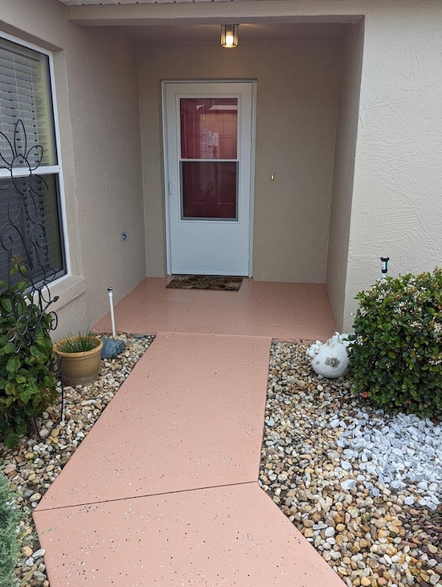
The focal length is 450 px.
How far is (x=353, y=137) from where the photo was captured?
3.71m

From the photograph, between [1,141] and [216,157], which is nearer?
[1,141]

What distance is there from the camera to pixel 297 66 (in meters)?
5.00

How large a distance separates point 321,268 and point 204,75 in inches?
107

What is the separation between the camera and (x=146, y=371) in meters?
3.51

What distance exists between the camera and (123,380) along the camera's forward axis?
3.43 m

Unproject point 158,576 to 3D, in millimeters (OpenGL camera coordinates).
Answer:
(-257, -1171, -1894)

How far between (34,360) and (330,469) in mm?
1765

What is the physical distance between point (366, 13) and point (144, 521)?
363cm

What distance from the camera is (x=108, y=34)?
429 centimetres

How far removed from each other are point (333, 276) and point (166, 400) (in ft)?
8.04

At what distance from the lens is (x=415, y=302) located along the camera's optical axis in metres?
2.75

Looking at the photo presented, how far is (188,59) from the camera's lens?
514 cm

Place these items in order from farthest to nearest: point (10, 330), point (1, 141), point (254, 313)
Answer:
point (254, 313), point (1, 141), point (10, 330)

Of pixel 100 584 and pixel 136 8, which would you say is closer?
pixel 100 584

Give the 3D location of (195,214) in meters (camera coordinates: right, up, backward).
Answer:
(-0.32, 1.02, -5.73)

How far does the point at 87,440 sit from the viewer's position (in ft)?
9.02

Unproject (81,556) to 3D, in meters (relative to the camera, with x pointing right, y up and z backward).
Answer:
(-0.60, -1.14, -1.99)

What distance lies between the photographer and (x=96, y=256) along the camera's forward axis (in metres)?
4.29

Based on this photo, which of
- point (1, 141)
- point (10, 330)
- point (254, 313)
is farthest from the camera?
point (254, 313)

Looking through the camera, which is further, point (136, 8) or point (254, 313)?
point (254, 313)

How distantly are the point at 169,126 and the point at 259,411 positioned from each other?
3.82 meters

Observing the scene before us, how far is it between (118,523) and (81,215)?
262 centimetres
